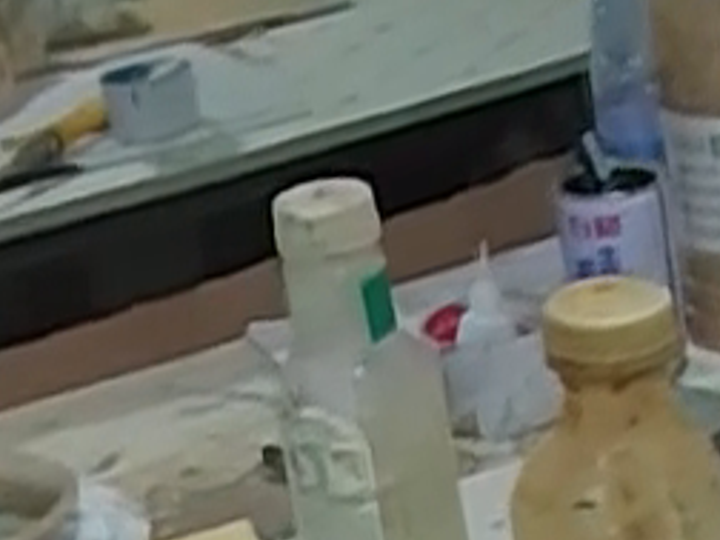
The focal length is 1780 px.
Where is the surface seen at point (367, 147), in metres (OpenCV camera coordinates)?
(0.007, -0.113, 1.648)

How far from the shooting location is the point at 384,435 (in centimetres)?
75.0

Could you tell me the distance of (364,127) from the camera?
167.8cm

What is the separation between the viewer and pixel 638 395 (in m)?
0.540

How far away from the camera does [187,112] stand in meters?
1.676

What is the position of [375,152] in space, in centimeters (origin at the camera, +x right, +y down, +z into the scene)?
(1.5, -10.8, 165.2)

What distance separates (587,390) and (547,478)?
36mm

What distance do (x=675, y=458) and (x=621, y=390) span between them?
0.030 meters

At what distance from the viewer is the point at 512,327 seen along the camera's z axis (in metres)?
1.007

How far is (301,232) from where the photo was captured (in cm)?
69.7

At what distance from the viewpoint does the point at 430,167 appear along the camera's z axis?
1674 mm

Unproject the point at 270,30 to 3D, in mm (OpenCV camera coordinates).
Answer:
(-107, -287, 2152)

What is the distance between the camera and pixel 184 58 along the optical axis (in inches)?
68.16

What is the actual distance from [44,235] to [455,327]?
27.05 inches

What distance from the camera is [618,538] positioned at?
545 mm

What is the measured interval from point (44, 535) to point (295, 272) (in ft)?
0.929

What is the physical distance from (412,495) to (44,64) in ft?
4.198

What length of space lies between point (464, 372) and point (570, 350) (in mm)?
440
